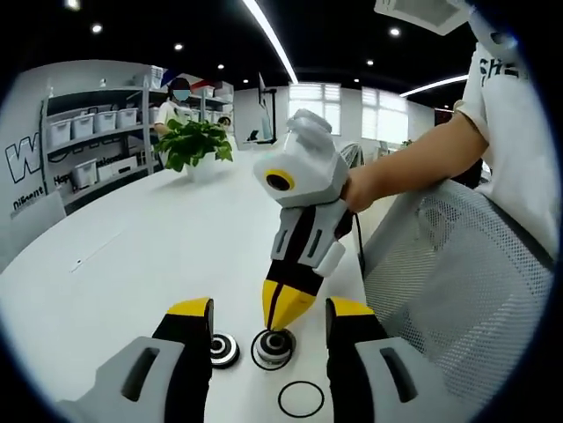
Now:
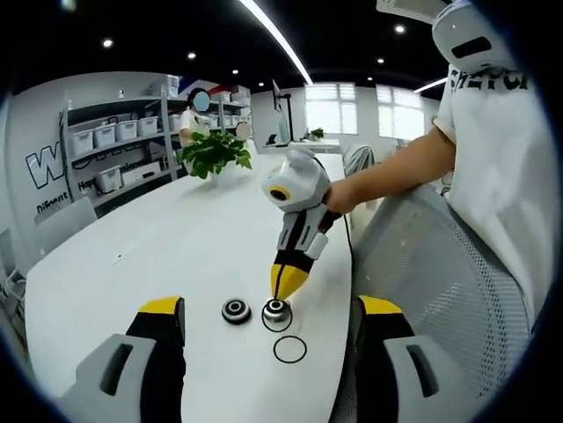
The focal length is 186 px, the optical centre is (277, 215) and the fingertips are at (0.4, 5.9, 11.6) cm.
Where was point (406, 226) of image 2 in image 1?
[428, 228]
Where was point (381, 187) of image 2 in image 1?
[403, 179]
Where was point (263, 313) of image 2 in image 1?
[258, 353]
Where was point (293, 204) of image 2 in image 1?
[298, 197]
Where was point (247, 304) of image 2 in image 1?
[234, 341]
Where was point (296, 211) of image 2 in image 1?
[301, 207]
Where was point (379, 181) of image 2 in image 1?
[401, 172]
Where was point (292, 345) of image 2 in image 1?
[304, 394]
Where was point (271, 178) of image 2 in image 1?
[269, 157]
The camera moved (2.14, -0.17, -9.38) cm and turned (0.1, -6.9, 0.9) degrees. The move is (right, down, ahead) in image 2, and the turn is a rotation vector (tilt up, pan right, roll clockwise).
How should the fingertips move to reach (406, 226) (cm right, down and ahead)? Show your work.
Same point in image 1: (428, 228)
Lens distortion: too large to triangulate
Depth by eye ≈ 25.6 cm
Right of the camera ≈ 21.5 cm
Down from the camera ≈ 1.8 cm
Offset = (right, down, depth) − fingertips = (21.5, 1.8, 25.6) − (0.4, 5.9, 11.6) = (21.1, -4.1, 14.0) cm
If I closed now, would that point be between the fingertips? no
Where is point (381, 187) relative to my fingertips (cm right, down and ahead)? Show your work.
Same point in image 1: (403, 179)
Lens distortion: too large to triangulate
Depth by eye ≈ 27.4 cm
Right of the camera ≈ 17.2 cm
Down from the camera ≈ -4.7 cm
Offset = (right, down, depth) − fingertips = (17.2, -4.7, 27.4) − (0.4, 5.9, 11.6) = (16.8, -10.6, 15.8) cm
If I closed now, would that point be between the fingertips? no
